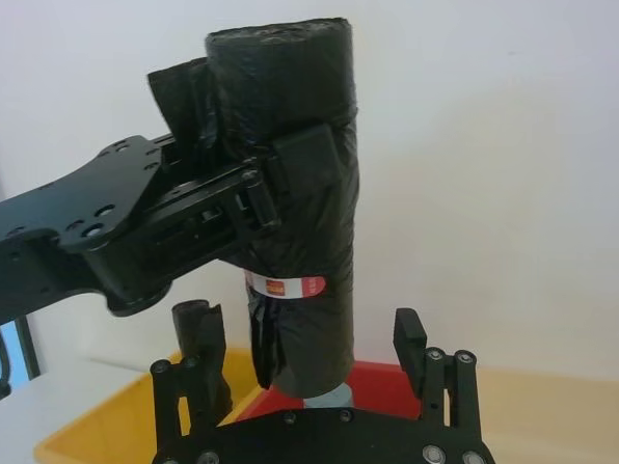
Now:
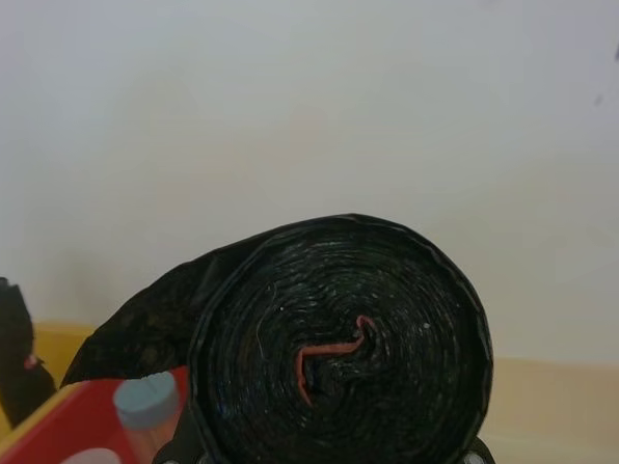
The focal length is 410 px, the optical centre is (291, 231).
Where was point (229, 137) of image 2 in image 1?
[380, 184]
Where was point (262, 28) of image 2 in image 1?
[417, 100]
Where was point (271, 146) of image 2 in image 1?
[417, 191]
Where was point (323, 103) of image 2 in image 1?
[466, 156]
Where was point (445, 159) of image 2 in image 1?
[575, 201]
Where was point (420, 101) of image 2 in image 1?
[552, 154]
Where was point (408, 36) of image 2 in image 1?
[543, 105]
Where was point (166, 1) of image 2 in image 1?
hidden
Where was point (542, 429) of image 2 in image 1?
out of view
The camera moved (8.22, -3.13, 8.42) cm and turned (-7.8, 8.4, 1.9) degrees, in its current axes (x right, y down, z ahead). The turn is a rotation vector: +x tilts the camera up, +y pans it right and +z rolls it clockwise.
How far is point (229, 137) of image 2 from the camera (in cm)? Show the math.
Same point in image 1: (380, 184)
Lens distortion: small
With the camera's turn undone = (380, 184) rotated by (7.8, -8.4, -1.9) degrees = (317, 126)
Shift in x = 317 - 229 = 88 px
Pixels from centre = 317 - 291 = 26 px
Depth = (focal length * move right - pixels from centre * move ahead) / shift = (410 * 8.22 - 26 * 8.42) / 88 = (3370.2 - 218.92) / 88 = 3151.28 / 88 = 35.8 cm
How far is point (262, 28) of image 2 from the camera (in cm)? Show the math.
Same point in image 1: (417, 100)
Lens distortion: small
With the camera's turn undone = (417, 100) rotated by (7.8, -8.4, -1.9) degrees = (353, 38)
Shift in x = 353 - 262 = 91 px
Pixels from centre = 353 - 291 = 62 px
Depth = (focal length * move right - pixels from centre * move ahead) / shift = (410 * 8.22 - 62 * 8.42) / 91 = (3370.2 - 522.04) / 91 = 2848.16 / 91 = 31.3 cm
